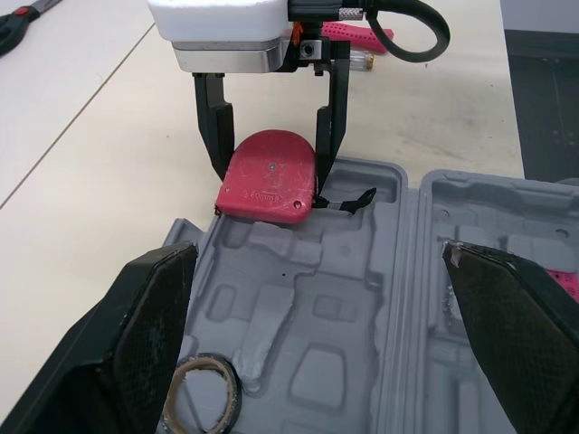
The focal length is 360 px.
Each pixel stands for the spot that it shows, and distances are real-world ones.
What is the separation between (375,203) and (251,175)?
0.269ft

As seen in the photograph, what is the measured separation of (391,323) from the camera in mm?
185

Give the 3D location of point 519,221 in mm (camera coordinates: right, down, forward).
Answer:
(148, 1, 231)

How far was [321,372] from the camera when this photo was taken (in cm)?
18.7

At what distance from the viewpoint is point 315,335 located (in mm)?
201

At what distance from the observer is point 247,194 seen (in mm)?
215

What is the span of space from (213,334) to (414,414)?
0.365ft

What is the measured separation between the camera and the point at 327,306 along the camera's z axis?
0.210 metres

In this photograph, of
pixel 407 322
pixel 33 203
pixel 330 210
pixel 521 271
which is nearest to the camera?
pixel 521 271

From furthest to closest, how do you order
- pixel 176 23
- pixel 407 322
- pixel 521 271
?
pixel 407 322, pixel 176 23, pixel 521 271

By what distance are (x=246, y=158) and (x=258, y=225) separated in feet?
0.141

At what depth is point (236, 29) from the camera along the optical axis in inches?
4.93

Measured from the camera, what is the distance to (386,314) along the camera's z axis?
0.625 feet

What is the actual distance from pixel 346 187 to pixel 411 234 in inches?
2.46

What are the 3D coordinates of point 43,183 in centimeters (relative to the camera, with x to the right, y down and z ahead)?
(-20.9, -3.1, 29.6)

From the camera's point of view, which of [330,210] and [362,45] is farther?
[362,45]

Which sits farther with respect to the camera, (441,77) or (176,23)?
(441,77)

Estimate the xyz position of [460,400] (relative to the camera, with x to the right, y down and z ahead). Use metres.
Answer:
(0.080, 0.087, 0.171)

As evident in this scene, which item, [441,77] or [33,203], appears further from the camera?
[441,77]

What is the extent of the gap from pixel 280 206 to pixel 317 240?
0.039 m

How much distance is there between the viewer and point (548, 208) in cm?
22.5

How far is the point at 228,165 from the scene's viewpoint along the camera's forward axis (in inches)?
9.10

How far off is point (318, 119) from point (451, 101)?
172mm
